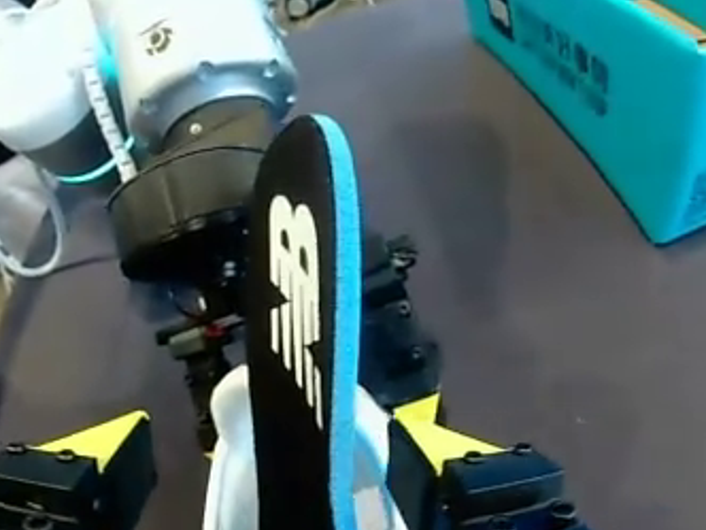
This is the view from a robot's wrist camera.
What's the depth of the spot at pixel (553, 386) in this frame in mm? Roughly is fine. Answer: Seen from the camera, the spot at pixel (553, 386) lies at a depth of 227 millimetres.
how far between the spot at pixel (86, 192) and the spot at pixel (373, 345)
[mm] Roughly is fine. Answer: The distance separating the spot at pixel (86, 192) and the spot at pixel (373, 345) is roughly 531 millimetres.
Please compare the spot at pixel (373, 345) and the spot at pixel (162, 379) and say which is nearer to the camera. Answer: Of the spot at pixel (373, 345) and the spot at pixel (162, 379), the shallower in depth is the spot at pixel (373, 345).
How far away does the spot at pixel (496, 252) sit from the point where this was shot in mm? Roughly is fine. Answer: From where the picture was taken, the spot at pixel (496, 252) is about 294 millimetres away.
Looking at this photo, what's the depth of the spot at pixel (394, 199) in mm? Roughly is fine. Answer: The range from the camera to the spot at pixel (394, 199) is 354 millimetres.
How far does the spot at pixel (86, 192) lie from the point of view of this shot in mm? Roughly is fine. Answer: Seen from the camera, the spot at pixel (86, 192) lies at a depth of 538 millimetres.
